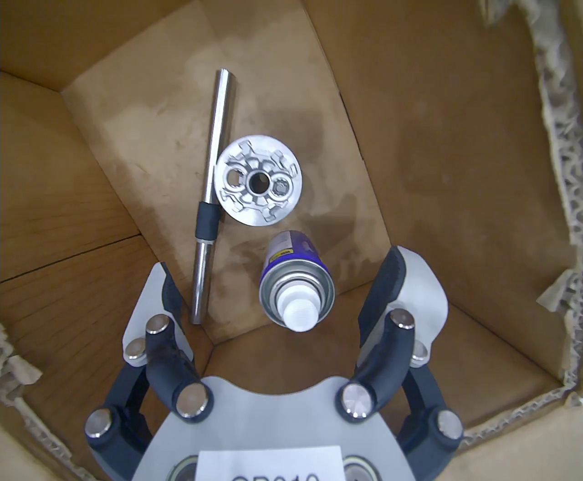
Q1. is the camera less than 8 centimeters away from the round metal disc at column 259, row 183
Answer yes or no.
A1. no

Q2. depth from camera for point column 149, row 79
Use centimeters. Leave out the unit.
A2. 17.7

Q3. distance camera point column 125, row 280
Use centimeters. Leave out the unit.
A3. 18.2

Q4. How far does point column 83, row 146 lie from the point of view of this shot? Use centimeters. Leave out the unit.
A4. 18.5

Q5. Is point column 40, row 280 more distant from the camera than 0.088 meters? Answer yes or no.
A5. yes

